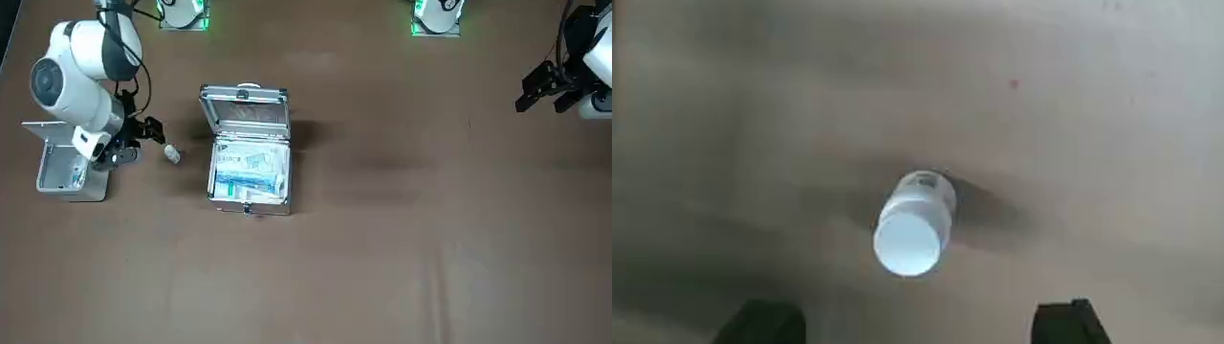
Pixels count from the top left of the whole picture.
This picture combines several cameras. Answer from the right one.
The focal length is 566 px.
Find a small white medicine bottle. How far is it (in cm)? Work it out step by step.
Position in the image: (914, 222)
Endpoints: (884, 207), (949, 240)
Span in pixels = sqrt((949 - 884)^2 + (240 - 207)^2) = 73 px
Physical span: about 3.2 cm
Depth = focal length * physical span / span in pixels = 566 * 3.2 / 73 = 24.8 cm
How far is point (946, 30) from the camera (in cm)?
27.8
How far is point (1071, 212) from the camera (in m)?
0.296
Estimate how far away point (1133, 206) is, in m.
0.292
